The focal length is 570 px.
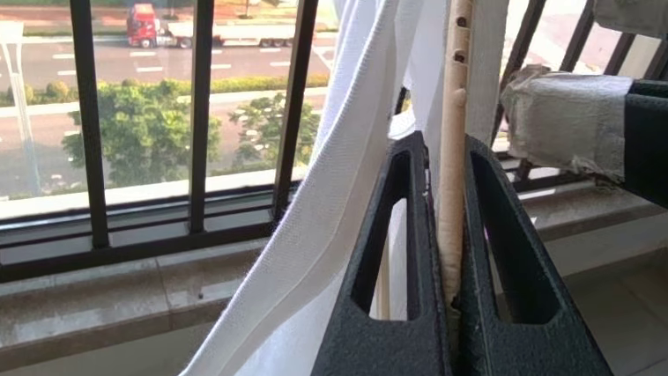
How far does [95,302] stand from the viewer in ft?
2.731

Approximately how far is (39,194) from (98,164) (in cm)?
10.7

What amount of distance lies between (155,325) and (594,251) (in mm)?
990

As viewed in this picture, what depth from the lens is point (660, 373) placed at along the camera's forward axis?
1.240m

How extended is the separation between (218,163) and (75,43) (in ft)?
0.871

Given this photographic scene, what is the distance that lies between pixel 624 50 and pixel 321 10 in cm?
61.0

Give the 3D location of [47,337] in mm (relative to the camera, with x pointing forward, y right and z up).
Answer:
(774, -366, -192)

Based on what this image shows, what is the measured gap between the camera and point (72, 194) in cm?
83.2

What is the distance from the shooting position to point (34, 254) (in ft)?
2.639

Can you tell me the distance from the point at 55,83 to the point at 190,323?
0.377 metres

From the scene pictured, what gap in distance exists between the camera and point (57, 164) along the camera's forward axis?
0.796 m

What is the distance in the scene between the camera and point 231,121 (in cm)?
85.4

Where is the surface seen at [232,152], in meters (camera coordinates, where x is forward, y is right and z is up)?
(0.890, -0.153, 0.054)

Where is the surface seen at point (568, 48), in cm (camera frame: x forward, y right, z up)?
(98.8, 42.3, 25.1)

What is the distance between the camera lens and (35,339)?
0.769m

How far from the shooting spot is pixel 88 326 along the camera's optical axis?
0.796m

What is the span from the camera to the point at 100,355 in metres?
0.830
